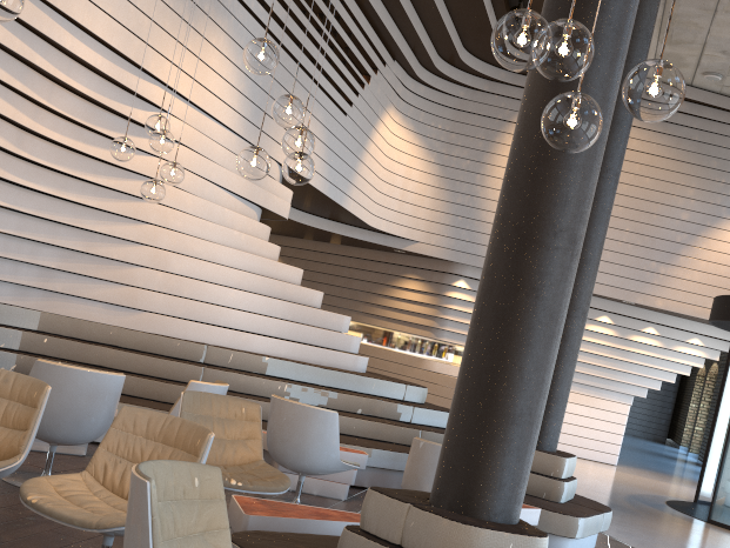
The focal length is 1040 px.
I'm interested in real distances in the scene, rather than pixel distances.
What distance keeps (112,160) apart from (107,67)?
88 centimetres

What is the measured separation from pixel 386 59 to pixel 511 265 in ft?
35.9

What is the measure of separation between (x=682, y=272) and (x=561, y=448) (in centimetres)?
367

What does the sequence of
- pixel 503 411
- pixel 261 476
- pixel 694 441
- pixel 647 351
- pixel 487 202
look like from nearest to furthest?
pixel 503 411
pixel 261 476
pixel 487 202
pixel 647 351
pixel 694 441

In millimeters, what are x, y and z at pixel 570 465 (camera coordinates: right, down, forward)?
(1650, 1533, 8237)

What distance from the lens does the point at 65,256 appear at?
326 inches

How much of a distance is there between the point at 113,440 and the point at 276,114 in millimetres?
1800

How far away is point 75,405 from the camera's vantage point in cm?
595

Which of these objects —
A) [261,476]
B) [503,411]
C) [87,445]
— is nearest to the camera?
[503,411]

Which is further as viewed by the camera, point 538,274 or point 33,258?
point 33,258

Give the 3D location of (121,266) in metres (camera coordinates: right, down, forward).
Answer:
(-2.01, -0.06, 8.56)

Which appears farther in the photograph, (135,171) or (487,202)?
(487,202)

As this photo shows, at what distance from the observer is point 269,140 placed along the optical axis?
1081 centimetres

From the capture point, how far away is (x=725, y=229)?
1644 centimetres

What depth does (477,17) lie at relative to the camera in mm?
14184

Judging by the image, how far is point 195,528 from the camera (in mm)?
3503

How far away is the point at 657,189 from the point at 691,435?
13.0 metres

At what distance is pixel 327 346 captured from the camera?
10148 mm

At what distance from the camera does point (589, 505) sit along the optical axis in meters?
8.38

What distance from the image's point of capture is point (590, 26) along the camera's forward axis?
415 centimetres

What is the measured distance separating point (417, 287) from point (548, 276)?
43.0 ft

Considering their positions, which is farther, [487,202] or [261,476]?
[487,202]

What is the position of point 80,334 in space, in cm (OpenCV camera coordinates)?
(-233, 50, 846)
